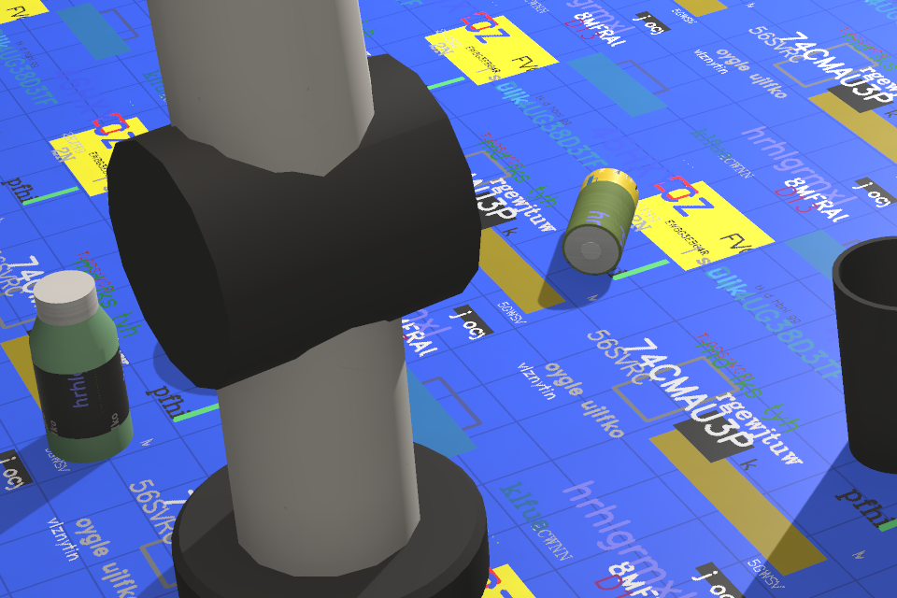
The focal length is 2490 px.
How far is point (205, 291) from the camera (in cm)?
99.2
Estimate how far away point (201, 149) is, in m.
0.991
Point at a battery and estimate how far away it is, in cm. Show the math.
Pixel: (600, 221)
Endpoints: (572, 212), (628, 231)
Span in pixels = sqrt((628 - 572)**2 + (231 - 212)**2) = 59 px
Actual span ~ 3.2 cm
Distance = focal length * actual span / span in pixels = 2490 * 3.2 / 59 = 135.1 cm
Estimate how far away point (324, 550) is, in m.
1.089
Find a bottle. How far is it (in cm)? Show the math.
Pixel: (78, 370)
Endpoints: (61, 271), (94, 461)
Span in pixels = sqrt((94 - 61)**2 + (461 - 271)**2) = 193 px
Actual span ~ 9.8 cm
Distance = focal length * actual span / span in pixels = 2490 * 9.8 / 193 = 126.4 cm
